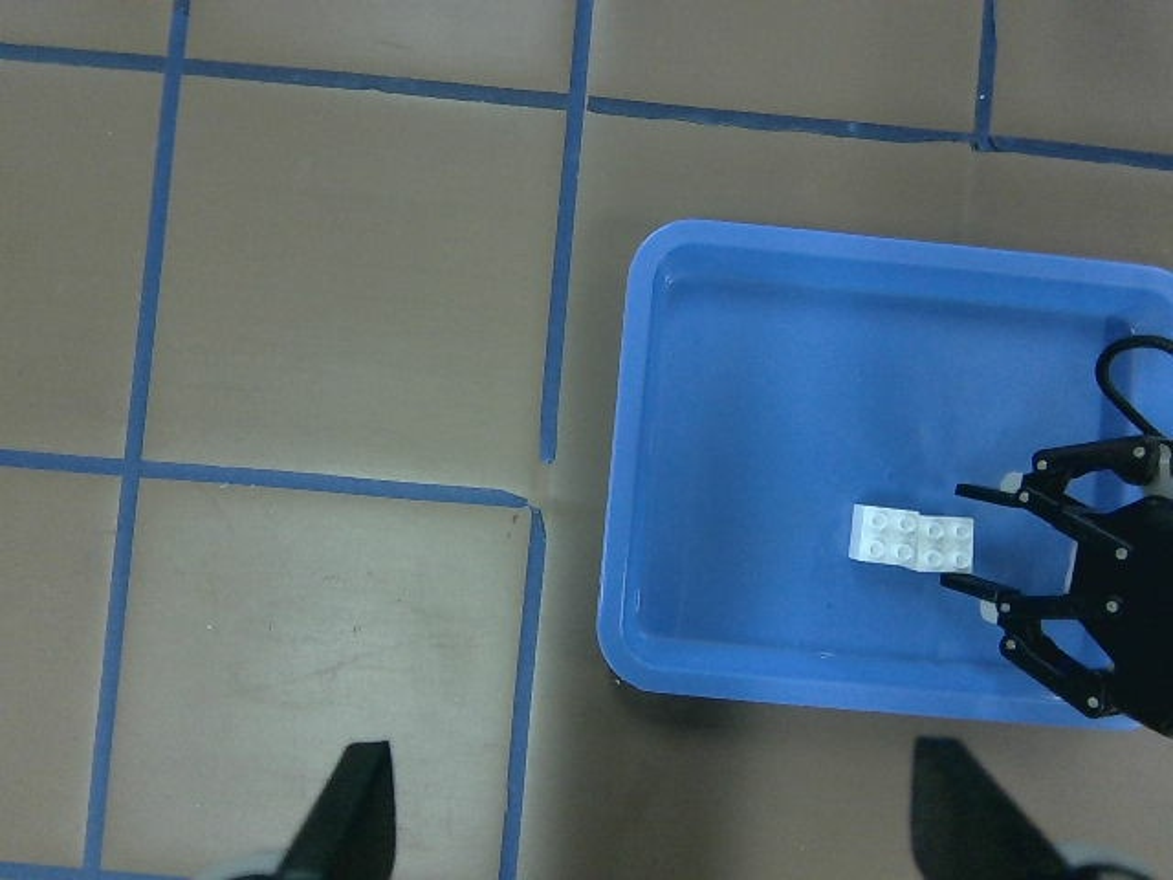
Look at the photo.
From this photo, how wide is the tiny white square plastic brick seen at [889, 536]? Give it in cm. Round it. That'd be about 3 centimeters.
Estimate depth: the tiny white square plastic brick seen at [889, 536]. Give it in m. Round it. Estimated at 0.49 meters.
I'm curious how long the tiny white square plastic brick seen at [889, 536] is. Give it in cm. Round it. I'd say 7 centimeters.
